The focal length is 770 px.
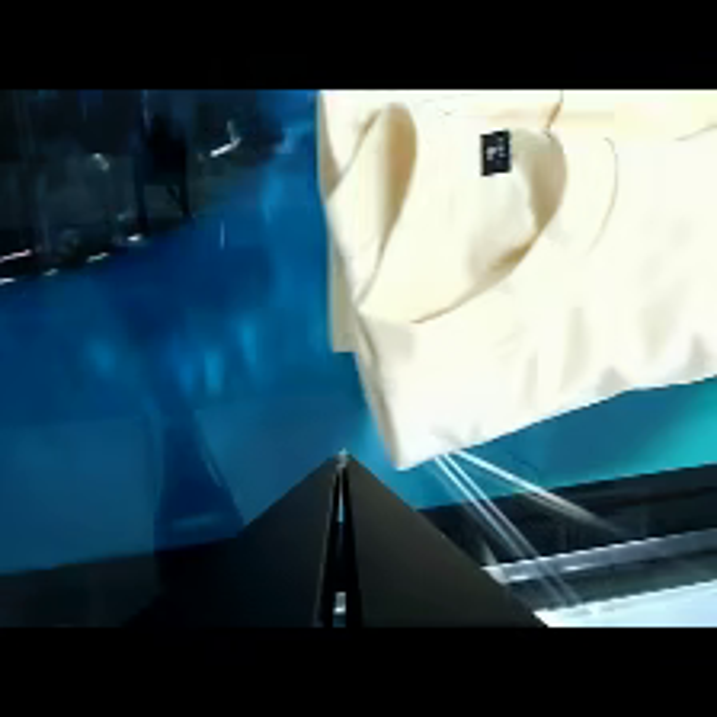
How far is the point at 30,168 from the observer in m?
0.315

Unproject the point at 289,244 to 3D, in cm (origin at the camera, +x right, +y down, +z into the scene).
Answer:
(-2.0, -5.7, 34.5)

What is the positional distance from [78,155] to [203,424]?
0.130 meters

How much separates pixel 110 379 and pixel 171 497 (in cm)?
6.5

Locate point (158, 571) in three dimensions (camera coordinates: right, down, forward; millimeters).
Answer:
(-86, 98, 376)

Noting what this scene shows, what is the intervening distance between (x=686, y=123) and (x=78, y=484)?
0.326 metres

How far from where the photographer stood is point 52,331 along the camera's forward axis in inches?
13.22

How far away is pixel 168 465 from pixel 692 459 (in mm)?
280

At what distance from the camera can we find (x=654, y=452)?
414 millimetres

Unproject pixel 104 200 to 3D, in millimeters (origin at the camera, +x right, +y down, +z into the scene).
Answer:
(-97, -72, 325)

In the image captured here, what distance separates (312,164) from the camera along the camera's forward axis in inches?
13.23

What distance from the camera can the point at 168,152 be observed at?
324 mm

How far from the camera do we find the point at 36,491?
35.4 centimetres

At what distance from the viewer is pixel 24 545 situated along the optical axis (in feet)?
1.182

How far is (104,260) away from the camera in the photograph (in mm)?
332

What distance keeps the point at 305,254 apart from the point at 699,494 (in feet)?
0.853

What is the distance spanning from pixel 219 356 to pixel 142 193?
0.260 feet

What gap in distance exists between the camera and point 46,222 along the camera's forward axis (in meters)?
0.322
